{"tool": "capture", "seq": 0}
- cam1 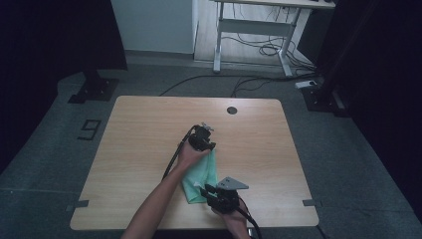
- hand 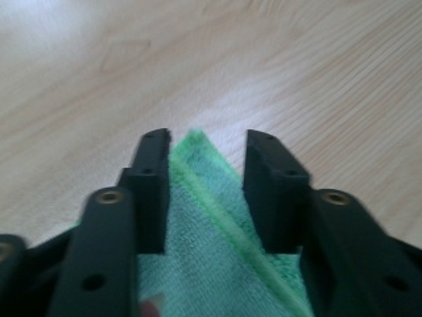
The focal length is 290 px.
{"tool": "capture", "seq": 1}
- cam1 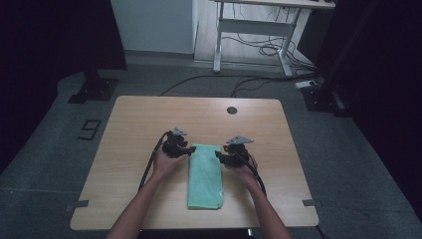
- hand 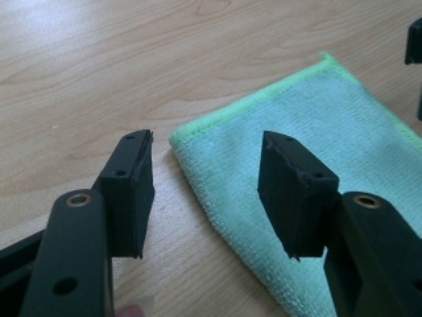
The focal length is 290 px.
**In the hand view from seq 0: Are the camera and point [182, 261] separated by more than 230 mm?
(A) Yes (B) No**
B

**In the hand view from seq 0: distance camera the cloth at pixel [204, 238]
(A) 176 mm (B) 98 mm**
B

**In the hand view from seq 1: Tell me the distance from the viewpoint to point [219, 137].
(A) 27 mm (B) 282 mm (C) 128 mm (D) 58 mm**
C

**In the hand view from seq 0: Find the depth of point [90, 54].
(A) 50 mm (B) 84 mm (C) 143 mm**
C

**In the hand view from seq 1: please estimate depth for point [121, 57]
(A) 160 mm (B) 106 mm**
A

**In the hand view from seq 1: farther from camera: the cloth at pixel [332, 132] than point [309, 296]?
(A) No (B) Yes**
B

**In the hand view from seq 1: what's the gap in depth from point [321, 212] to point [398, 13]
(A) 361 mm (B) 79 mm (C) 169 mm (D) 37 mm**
C

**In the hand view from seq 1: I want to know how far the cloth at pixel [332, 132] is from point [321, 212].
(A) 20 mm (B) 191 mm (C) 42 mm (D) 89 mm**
D

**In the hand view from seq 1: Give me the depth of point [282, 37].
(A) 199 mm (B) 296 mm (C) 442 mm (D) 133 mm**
A

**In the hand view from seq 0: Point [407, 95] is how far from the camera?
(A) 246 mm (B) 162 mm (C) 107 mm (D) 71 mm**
B

